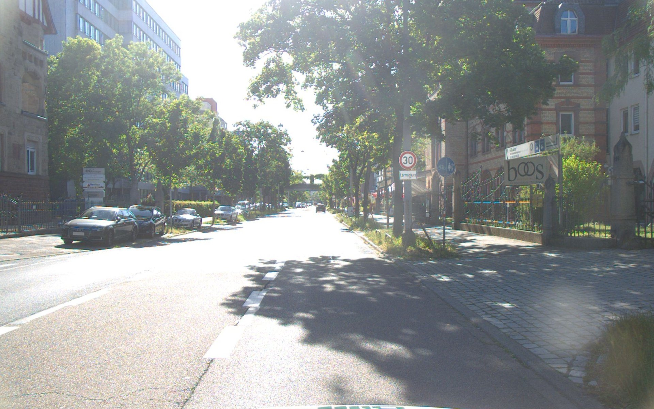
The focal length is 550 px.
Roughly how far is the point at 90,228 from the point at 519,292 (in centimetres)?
1777

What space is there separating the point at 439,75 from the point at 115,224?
46.8 ft

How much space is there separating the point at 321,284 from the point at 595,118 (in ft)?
94.4

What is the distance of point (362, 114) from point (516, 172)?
22.4ft

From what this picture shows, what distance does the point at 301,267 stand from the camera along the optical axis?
13.9m

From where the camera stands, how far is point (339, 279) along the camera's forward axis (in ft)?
37.8

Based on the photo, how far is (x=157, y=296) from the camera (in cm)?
949

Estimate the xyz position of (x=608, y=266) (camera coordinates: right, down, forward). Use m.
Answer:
(5.81, 1.30, 11.59)

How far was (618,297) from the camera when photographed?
8219 millimetres

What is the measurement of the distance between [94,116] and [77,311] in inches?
1550

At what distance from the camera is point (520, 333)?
6.60m

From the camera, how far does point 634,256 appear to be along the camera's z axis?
12506mm

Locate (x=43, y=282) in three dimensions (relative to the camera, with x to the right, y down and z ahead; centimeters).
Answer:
(-624, 166, 1186)

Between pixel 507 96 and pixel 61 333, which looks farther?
pixel 507 96

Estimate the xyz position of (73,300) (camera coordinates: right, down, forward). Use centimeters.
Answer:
(-431, 158, 916)

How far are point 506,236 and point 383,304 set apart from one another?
13.4 m

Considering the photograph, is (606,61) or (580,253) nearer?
(606,61)

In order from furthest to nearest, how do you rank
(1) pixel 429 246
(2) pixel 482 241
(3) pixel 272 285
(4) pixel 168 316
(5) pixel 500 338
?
(2) pixel 482 241 > (1) pixel 429 246 > (3) pixel 272 285 > (4) pixel 168 316 > (5) pixel 500 338

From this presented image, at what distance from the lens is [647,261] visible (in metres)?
11.7

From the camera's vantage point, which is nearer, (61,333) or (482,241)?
(61,333)

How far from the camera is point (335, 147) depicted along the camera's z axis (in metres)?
48.2

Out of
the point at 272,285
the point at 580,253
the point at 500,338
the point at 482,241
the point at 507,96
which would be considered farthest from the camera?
the point at 482,241

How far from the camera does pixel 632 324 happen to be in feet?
18.1
